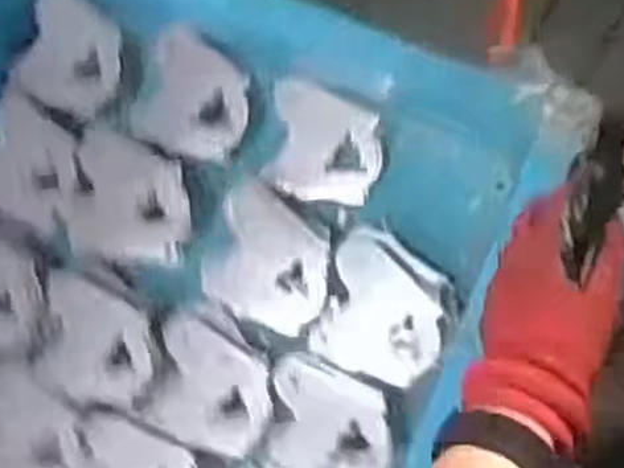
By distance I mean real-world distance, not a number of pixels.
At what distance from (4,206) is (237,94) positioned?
0.321 m

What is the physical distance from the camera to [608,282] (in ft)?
1.763

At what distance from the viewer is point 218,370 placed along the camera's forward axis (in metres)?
1.272

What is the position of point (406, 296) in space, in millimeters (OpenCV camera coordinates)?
(108, 72, 1215)

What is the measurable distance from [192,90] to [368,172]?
23.7 cm

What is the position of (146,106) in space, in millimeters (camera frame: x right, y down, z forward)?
(-204, -157, 1299)

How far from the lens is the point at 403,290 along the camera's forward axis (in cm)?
121.3

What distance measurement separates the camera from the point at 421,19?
1611mm

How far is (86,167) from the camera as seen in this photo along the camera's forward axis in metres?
1.295

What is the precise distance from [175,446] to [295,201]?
0.327 m

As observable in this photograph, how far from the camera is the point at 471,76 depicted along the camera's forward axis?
128.0cm

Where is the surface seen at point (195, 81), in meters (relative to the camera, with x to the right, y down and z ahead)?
(-0.142, -0.186, 1.286)

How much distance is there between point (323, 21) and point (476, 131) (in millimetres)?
230

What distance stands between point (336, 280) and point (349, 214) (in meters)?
0.105

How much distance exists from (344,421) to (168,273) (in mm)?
276

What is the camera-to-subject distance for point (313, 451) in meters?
1.247

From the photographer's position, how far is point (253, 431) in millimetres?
1269

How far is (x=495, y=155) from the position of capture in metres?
1.297
